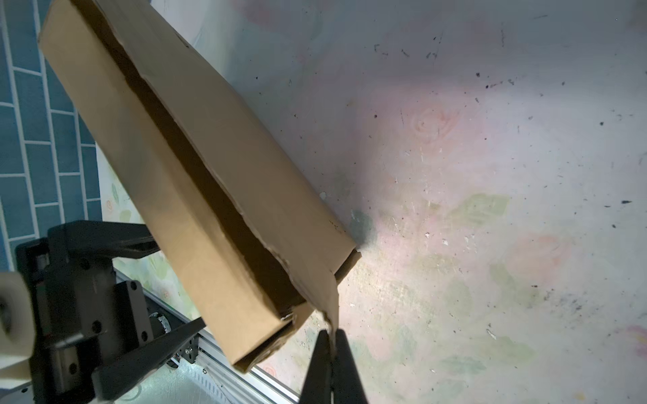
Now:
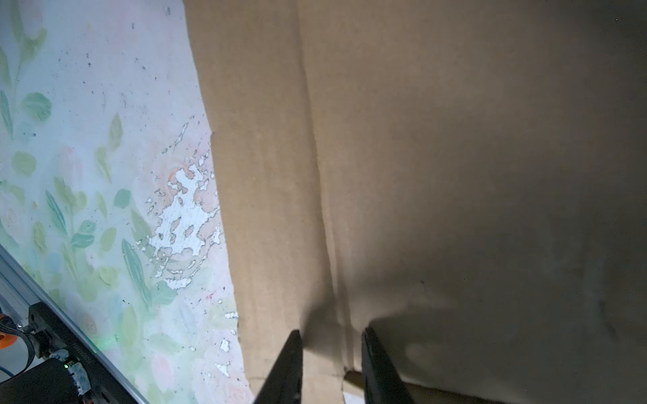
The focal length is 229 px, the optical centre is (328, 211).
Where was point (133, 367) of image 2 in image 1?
[190, 308]
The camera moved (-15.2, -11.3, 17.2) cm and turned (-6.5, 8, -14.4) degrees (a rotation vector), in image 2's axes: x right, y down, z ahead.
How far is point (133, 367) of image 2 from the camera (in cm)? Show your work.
In image 1: (190, 308)
Lens distortion: small, but non-square pixels can throw off triangulation
Depth by eye ≈ 25.2 cm
